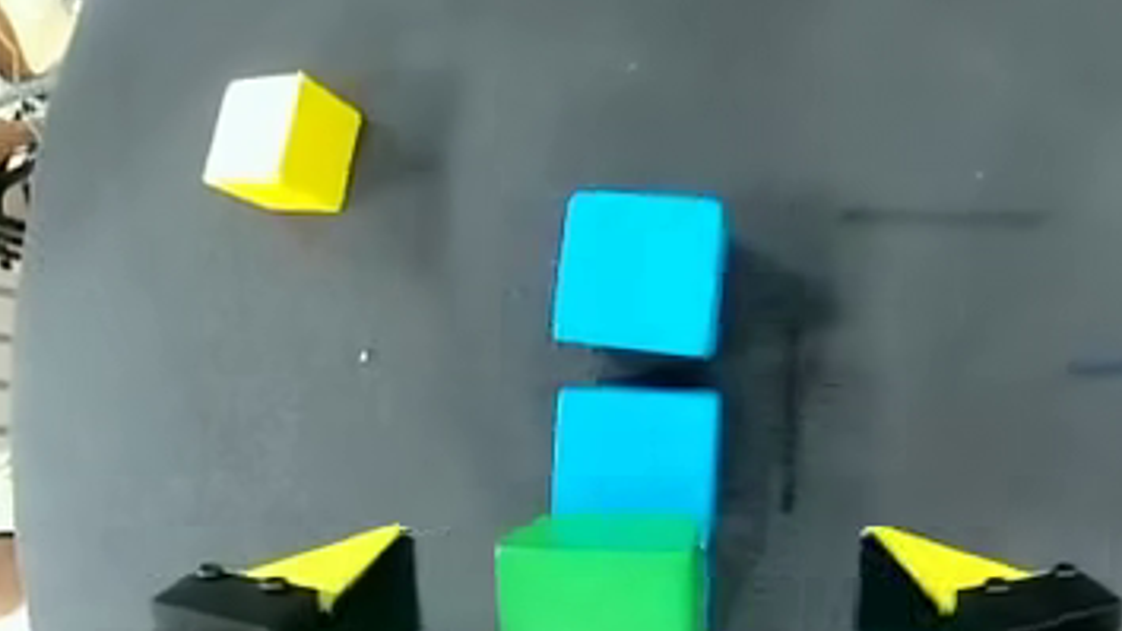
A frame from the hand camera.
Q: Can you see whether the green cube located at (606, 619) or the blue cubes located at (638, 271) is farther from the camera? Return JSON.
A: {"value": "blue cubes"}
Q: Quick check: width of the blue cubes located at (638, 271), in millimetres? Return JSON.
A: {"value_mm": 31}
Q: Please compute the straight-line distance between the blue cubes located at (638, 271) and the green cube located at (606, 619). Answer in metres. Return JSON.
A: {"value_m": 0.064}
